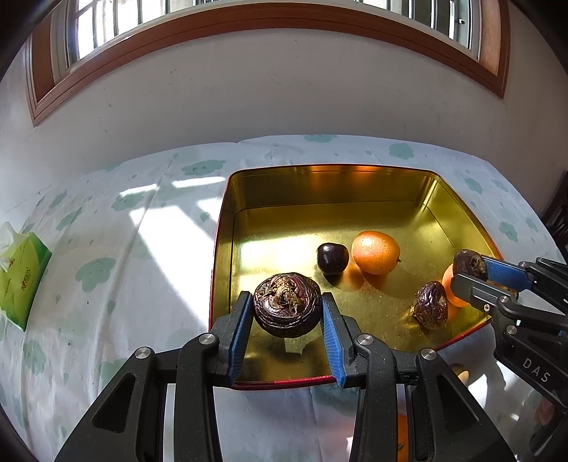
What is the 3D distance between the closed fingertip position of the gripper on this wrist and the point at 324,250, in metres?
0.05

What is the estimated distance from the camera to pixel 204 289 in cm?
16.9

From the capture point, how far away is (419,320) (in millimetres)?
144

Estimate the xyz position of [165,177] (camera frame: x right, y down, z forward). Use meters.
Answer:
(-0.181, -0.094, 0.285)

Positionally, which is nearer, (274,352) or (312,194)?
(274,352)

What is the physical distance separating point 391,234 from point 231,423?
0.718ft

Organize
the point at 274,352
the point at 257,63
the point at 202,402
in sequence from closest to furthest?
1. the point at 202,402
2. the point at 274,352
3. the point at 257,63

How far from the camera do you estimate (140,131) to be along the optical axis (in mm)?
408

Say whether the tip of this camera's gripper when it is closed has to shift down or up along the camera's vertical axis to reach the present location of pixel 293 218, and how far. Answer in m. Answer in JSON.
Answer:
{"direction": "up", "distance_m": 0.057}

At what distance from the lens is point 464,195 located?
10.36 inches

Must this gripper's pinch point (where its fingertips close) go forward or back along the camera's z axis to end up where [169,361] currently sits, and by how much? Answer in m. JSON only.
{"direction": "back", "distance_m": 0.066}

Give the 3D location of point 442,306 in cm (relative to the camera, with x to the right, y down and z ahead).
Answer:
(11.9, 5.0, 12.8)

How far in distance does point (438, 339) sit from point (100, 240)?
1.231ft

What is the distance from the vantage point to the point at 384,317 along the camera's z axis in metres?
0.15

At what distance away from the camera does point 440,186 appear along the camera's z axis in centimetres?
20.1

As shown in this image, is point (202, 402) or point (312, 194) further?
point (312, 194)

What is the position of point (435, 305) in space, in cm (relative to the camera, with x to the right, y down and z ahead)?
(10.8, 4.6, 12.4)

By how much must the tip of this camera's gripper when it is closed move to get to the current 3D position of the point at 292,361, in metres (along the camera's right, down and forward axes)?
(0.005, 0.047, 0.000)

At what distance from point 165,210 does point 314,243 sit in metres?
0.18

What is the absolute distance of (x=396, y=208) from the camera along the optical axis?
232 millimetres

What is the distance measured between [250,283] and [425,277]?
16.0cm

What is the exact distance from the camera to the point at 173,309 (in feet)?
0.51

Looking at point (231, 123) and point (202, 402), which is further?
point (231, 123)

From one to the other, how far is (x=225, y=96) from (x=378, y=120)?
1.226 ft

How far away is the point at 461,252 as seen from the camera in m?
0.13

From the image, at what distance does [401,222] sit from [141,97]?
0.58 m

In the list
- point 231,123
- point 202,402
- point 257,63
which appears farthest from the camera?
point 231,123
